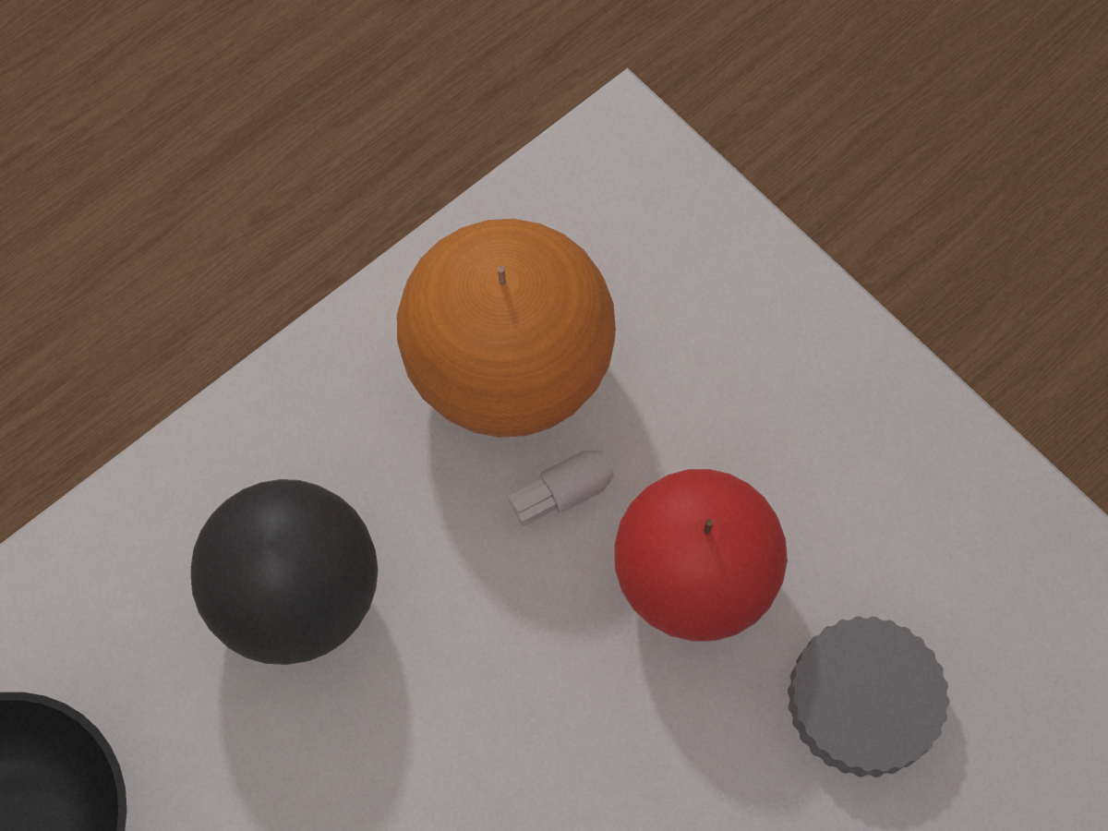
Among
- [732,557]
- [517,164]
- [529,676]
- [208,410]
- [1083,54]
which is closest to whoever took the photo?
[732,557]

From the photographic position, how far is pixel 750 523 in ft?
1.728

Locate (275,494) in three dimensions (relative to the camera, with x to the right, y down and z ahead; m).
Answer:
(-0.098, 0.028, 0.527)

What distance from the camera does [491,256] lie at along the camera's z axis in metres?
0.543

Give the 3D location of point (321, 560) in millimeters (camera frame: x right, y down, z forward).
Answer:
(-80, 50, 516)

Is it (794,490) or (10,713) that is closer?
(10,713)

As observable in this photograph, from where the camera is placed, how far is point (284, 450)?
1.958 ft

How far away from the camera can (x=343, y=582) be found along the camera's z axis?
521mm

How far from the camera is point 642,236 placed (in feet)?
2.070

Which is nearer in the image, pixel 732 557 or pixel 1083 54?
pixel 732 557

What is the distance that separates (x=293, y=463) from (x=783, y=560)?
0.646ft

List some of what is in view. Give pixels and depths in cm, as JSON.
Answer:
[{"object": "plug", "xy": [562, 487], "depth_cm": 57.5}, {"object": "ball", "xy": [283, 572], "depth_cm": 51.1}]

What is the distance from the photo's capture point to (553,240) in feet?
1.817

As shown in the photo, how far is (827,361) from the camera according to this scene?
0.609m

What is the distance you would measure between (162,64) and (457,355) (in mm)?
1130

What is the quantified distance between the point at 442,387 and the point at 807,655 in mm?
165

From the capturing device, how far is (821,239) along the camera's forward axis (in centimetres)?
146.8

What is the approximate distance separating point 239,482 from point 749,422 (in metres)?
0.203
